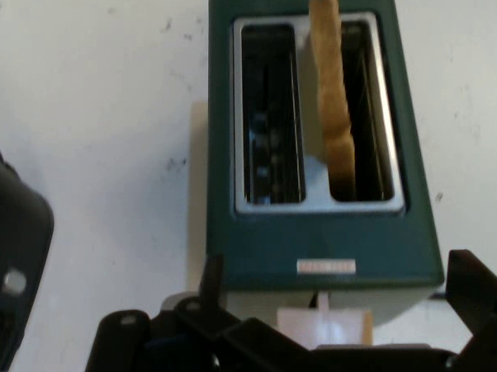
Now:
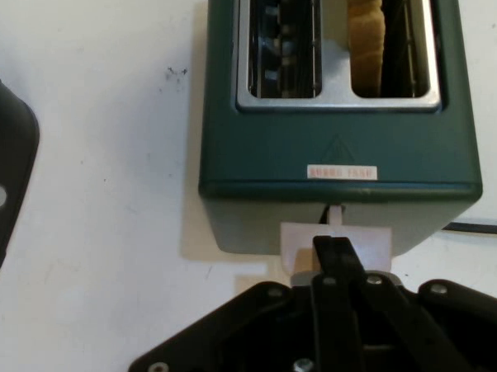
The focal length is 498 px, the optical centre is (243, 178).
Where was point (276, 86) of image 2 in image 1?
[267, 181]
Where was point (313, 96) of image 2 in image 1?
[299, 200]
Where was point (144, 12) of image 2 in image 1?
[147, 110]
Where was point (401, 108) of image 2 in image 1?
[372, 210]
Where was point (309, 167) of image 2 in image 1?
[298, 261]
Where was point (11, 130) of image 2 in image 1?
[32, 222]
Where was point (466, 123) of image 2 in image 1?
[425, 222]
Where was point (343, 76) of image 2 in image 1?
[322, 185]
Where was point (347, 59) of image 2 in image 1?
[325, 170]
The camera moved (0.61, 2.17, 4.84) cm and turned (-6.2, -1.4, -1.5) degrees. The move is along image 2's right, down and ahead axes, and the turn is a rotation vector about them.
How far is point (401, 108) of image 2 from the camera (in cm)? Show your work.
In image 1: (372, 210)
Lens distortion: small
With the camera's turn undone = (372, 210) rotated by (6.2, 1.4, 1.5) degrees = (385, 160)
Disparity in y = 160 - 108 = 52 px
Pixels from centre = 160 - 178 = -18 px
Depth = (focal length * move down - pixels from centre * move ahead) / disparity = (498 * 2.17 - (-18) * 4.84) / 52 = (1080.66 - (-87.12)) / 52 = 1167.78 / 52 = 22.5 cm
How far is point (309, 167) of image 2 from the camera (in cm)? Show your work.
In image 1: (298, 261)
Lens distortion: small
With the camera's turn undone = (298, 261) rotated by (6.2, 1.4, 1.5) degrees = (308, 208)
Disparity in y = 208 - 167 = 41 px
Pixels from centre = 208 - 178 = 30 px
Depth = (focal length * move down - pixels from centre * move ahead) / disparity = (498 * 2.17 - 30 * 4.84) / 41 = (1080.66 - 145.2) / 41 = 935.46 / 41 = 22.8 cm
